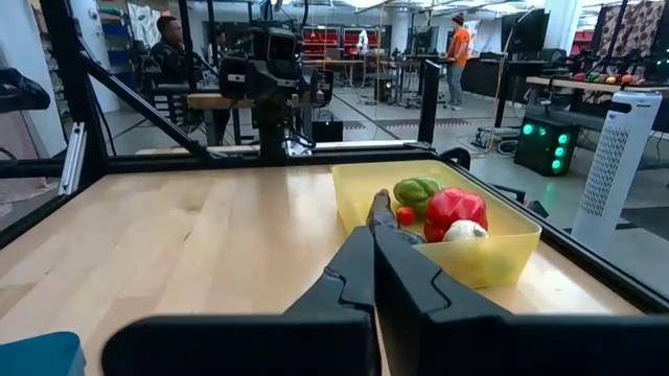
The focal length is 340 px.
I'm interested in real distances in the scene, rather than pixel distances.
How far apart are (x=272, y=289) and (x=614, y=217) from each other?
204.1 centimetres

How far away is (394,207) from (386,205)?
2.63 inches

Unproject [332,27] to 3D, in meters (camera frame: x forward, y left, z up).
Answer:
(4.699, 0.019, 2.235)

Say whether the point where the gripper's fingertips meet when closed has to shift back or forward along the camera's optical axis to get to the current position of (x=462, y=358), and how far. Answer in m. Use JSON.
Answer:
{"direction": "back", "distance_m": 0.067}

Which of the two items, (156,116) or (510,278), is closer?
(510,278)

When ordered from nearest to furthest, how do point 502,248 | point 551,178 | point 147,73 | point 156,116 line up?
point 502,248
point 156,116
point 147,73
point 551,178

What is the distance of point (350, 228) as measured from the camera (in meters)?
0.47

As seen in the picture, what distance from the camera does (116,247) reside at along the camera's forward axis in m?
0.45

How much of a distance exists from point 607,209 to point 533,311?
181.9 cm

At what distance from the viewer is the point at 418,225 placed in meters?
0.49

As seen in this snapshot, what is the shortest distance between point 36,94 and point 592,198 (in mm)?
2268

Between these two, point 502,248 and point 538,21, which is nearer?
point 502,248

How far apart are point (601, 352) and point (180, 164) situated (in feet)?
2.60

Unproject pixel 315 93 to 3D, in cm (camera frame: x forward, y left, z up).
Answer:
(57.4, 3.2, 16.1)

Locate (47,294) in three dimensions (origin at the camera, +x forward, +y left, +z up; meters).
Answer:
(0.361, 0.308, -0.114)

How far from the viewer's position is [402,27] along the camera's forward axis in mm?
4800

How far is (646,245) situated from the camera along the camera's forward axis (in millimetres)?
2200

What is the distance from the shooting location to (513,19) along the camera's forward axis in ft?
11.61

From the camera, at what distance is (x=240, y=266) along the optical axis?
0.41 metres

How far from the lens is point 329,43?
4749 millimetres

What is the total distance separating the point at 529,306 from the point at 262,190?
0.46m

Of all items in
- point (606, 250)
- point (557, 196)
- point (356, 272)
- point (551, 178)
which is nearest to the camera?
point (356, 272)

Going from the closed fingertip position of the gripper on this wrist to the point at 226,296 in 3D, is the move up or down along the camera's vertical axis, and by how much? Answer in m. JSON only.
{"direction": "down", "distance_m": 0.097}

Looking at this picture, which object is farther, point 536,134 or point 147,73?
point 536,134

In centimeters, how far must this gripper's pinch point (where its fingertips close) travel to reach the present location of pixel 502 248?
29.0

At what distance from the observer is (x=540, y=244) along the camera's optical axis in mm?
459

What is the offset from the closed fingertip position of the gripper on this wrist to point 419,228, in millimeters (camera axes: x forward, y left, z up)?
(376, -111, -39)
